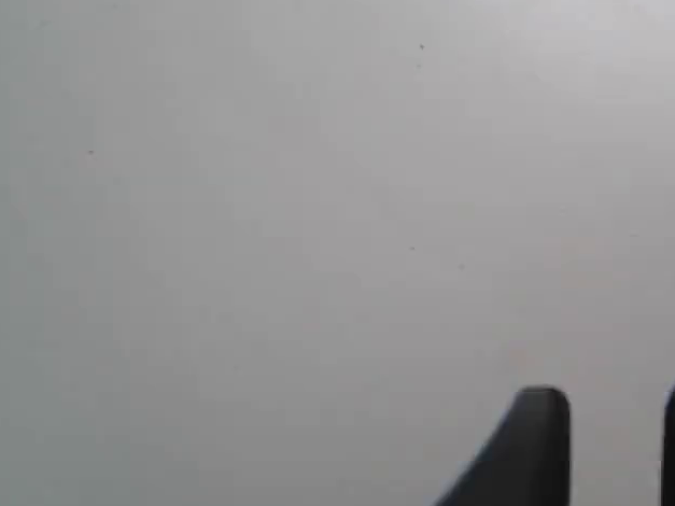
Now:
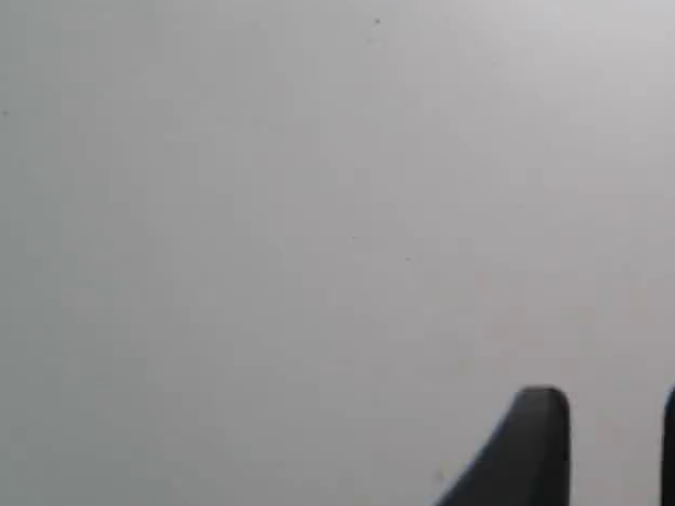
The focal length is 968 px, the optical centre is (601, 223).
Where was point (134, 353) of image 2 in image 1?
[216, 361]
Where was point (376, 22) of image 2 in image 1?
[420, 41]
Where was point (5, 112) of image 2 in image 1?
[90, 146]
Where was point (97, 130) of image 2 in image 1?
[172, 158]
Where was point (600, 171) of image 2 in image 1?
[637, 168]
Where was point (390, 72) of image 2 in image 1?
[435, 87]
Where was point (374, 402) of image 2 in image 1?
[437, 396]
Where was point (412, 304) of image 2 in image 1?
[468, 302]
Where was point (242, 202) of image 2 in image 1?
[307, 217]
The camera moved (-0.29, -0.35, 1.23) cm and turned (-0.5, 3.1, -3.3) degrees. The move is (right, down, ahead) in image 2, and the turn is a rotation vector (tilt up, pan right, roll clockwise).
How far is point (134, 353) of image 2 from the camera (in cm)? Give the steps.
Same point in image 1: (216, 361)
Lens distortion: small
With the camera's turn undone = (216, 361) rotated by (0.5, -3.1, 3.3) degrees = (147, 331)
Parallax in y = 331 - 353 = -22 px
Pixels from centre = 331 - 223 = 108 px
Depth = (focal length * move down - pixels from centre * move ahead) / parallax = (968 * (-0.35) - 108 * 1.23) / (-22) = (-338.8 - 132.84) / (-22) = -471.64 / (-22) = 21.4 cm
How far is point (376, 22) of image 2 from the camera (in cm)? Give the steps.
Same point in image 1: (420, 41)
Lens distortion: small
With the camera's turn undone = (420, 41) rotated by (0.5, -3.1, 3.3) degrees = (376, 18)
Parallax in y = 18 - 22 = -4 px, too small to triangulate
Depth ≈ 22.1 cm
